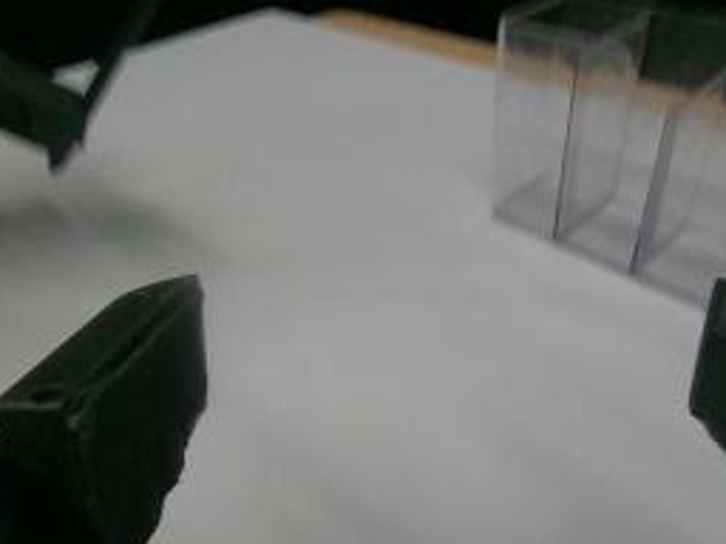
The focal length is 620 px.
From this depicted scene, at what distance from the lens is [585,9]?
0.297m

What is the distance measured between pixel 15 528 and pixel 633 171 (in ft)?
0.824

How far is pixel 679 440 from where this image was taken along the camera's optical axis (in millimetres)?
210

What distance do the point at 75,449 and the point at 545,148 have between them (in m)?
0.259

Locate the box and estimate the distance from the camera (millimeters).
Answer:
(665, 143), 239 millimeters

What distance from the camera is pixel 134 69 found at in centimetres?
56.6

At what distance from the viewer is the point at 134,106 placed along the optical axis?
1.625ft

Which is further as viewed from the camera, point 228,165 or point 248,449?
point 228,165

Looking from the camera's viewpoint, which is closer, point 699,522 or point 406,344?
point 699,522

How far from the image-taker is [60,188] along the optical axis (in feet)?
1.284

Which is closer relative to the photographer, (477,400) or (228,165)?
(477,400)

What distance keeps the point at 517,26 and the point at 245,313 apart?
6.87 inches

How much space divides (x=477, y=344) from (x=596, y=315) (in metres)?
0.055

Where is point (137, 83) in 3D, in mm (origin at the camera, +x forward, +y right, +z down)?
(534, -191, -160)

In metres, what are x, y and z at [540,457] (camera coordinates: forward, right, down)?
(0.210, 0.061, 0.064)

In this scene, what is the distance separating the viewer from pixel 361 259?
12.20 inches

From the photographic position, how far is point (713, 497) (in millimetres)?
192

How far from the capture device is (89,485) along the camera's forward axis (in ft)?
0.219
